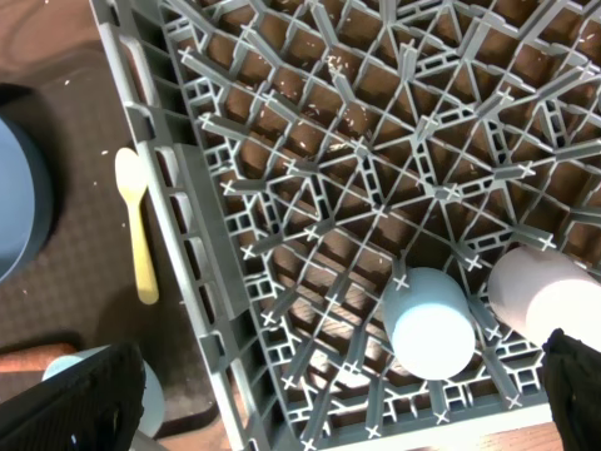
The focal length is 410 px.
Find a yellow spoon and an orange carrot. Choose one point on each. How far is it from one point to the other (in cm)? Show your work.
Yellow spoon: at (132, 173), depth ≈ 40.8 cm
Orange carrot: at (31, 358), depth ≈ 43.3 cm
Difference across the image ≈ 23.1 cm
Depth difference = 43.3 - 40.8 = 2.5 cm
Straight-line distance = √(difference across the image² + depth difference²) = √(23.1² + 2.5²) = 23.2 cm
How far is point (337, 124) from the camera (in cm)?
38.0
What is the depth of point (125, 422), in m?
0.088
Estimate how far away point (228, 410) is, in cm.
31.9
